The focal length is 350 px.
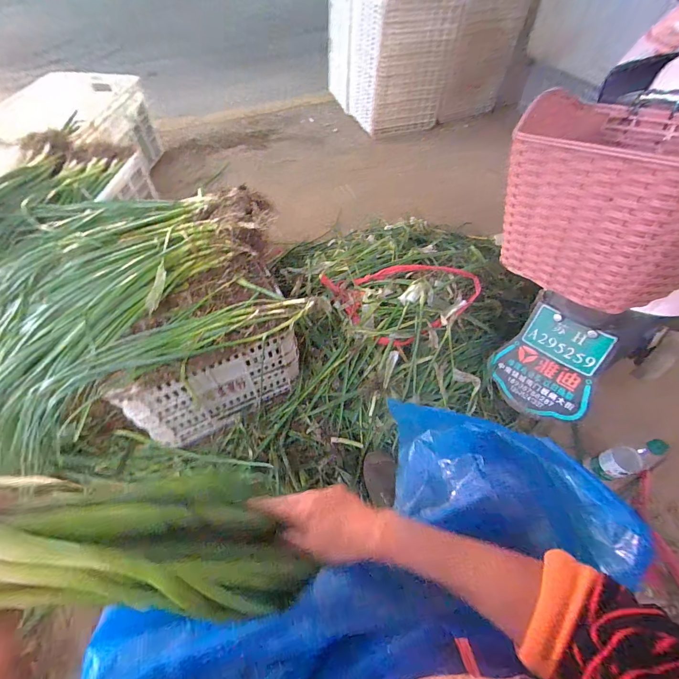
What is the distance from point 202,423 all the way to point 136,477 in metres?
0.20

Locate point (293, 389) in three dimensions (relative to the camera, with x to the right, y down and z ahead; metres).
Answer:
(-0.128, 0.140, 0.966)

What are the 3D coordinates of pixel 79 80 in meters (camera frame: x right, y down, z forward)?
(-1.036, -1.030, 1.382)

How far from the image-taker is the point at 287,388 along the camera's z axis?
0.97m

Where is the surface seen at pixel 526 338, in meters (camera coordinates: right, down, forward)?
(0.425, -0.003, 0.786)

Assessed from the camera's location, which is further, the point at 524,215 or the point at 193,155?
the point at 193,155

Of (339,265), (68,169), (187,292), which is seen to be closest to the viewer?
(187,292)

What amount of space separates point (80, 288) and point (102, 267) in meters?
0.06

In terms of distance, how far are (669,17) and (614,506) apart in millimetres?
954

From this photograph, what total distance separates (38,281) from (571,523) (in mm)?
1082

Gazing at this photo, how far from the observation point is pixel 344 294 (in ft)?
2.98

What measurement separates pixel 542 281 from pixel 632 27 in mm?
721

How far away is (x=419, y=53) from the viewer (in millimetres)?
1238

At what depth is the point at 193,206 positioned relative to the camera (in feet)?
2.91

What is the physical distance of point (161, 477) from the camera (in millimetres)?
876

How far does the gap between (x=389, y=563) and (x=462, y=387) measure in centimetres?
56.7

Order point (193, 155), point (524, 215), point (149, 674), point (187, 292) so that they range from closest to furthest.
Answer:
1. point (149, 674)
2. point (524, 215)
3. point (187, 292)
4. point (193, 155)

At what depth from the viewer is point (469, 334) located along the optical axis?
88.2 centimetres

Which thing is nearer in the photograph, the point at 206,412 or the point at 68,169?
the point at 206,412

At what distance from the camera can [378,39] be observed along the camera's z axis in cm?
121.5

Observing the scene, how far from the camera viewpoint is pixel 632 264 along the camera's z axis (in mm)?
437

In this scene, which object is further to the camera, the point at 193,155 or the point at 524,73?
the point at 193,155

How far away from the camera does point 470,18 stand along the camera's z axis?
1.15 metres
